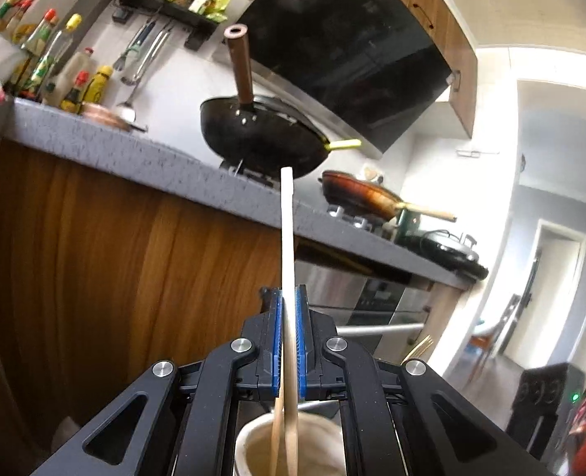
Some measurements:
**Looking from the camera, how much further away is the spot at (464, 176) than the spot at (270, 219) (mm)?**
774 millimeters

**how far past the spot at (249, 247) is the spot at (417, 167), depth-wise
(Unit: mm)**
1009 millimeters

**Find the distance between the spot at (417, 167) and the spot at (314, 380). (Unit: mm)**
1558 millimeters

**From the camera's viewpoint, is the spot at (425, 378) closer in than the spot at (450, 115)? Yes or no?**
Yes

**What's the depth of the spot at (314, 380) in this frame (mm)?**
70 millimeters

